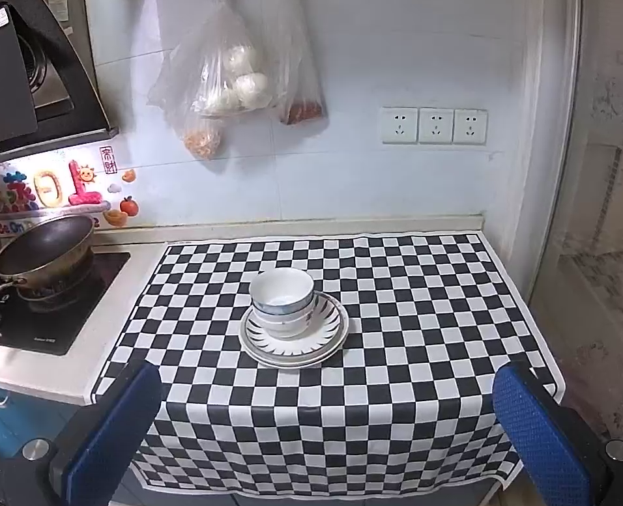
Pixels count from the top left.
Operator: Say whether point (188, 487) is located less than 100 cm from the camera that shot this.
Robot: Yes
Operator: What's the distance from my viewpoint to point (276, 168)?
Robot: I'd estimate 98.8 cm.
Operator: Can you tell if point (287, 368) is more than 30 cm away from the camera?
Robot: Yes
Operator: What depth would a depth sensor at the camera report for point (161, 217)?
Robot: Its depth is about 108.4 cm.
